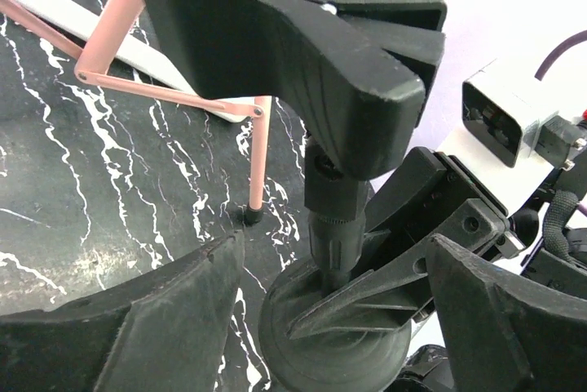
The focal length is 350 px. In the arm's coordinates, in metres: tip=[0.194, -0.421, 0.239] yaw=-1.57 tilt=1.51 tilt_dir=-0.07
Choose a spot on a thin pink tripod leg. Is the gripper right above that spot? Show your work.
Thin pink tripod leg: at (256, 156)
Where the gripper would land: (333, 241)
Gap right in the picture ≈ 0.030 m (measured in the arm's xy plane; from this camera angle, the point appears left of the landing spot)
Gap up in the picture ≈ 0.143 m
Picture right, in the arm's axes = (cos(yaw), sin(yaw)) = (cos(-1.57), sin(-1.57)) = (0.001, -1.000)
Picture up, in the arm's axes = (-sin(yaw), cos(yaw)) = (1.000, 0.001)
Move = gap right * picture right + gap up * picture up = 0.030 * (0.001, -1.000) + 0.143 * (1.000, 0.001) = (0.143, -0.030) m
New position = tip + move = (0.194, -0.421) + (0.143, -0.030) = (0.337, -0.451) m
Distance to move = sqrt(0.143^2 + (-0.030)^2) = 0.146 m
Lined up (within 0.02 m)? 0.146 >= 0.02, so no
